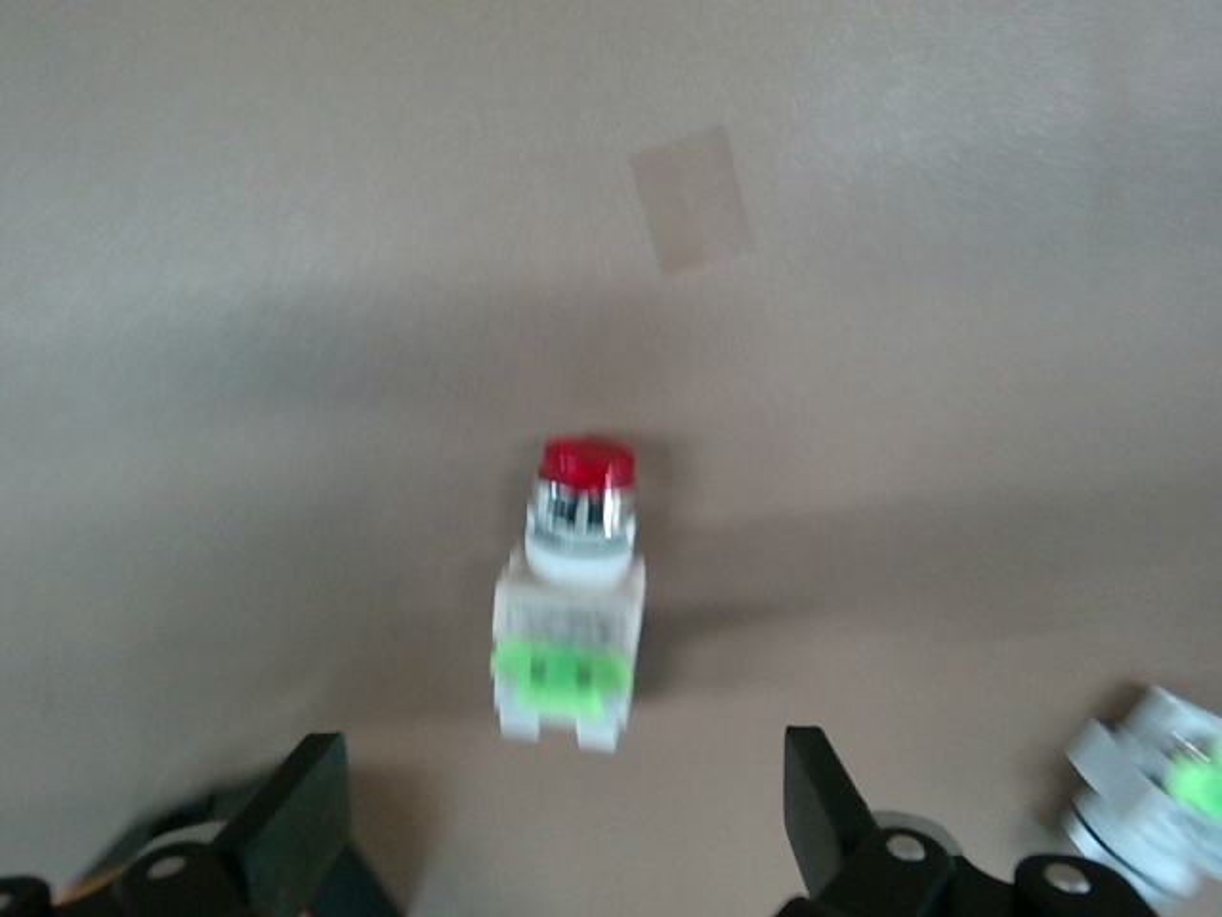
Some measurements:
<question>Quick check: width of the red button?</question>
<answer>Something like 39 mm.</answer>
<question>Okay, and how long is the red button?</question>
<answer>82 mm or so.</answer>
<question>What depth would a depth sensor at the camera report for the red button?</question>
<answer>It's 192 mm away.</answer>
